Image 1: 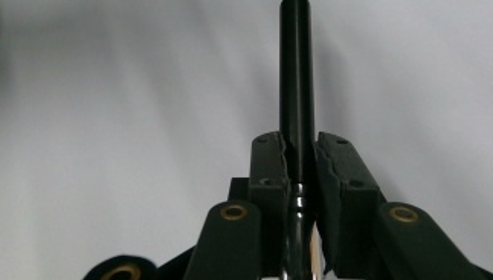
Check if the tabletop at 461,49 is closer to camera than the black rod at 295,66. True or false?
false
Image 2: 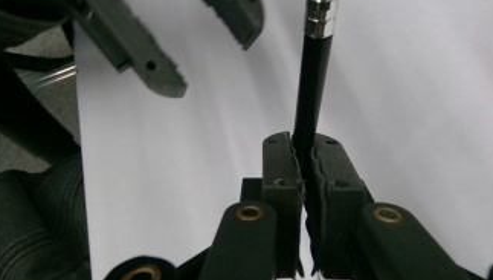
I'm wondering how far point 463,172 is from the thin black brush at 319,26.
distance from the thin black brush at 319,26 to point 463,172 is roughly 5.6 inches
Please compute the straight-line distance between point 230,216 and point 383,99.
The Euclidean distance from point 230,216 to point 383,99 measures 6.1 inches.
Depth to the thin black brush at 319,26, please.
The image puts the thin black brush at 319,26 at a depth of 2.9 inches.
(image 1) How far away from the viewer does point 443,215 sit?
Looking through the camera, point 443,215 is about 5.0 inches away.
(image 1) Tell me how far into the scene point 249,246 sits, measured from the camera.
Seen from the camera, point 249,246 lies at a depth of 2.3 inches.
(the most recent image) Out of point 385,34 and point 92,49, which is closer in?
In the depth comparison of point 385,34 and point 92,49, the closer one is point 385,34.
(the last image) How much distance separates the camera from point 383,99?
Point 383,99 is at a depth of 7.6 inches.
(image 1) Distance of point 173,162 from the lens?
Seen from the camera, point 173,162 lies at a depth of 6.2 inches.
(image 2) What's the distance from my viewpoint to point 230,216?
The z-distance from the camera to point 230,216 is 2.7 inches.
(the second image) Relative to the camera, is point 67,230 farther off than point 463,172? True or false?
true
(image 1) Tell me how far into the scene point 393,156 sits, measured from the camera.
Point 393,156 is at a depth of 5.5 inches.
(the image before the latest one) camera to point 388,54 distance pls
Seen from the camera, point 388,54 lies at a depth of 6.2 inches.
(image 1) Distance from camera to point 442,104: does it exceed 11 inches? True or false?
false
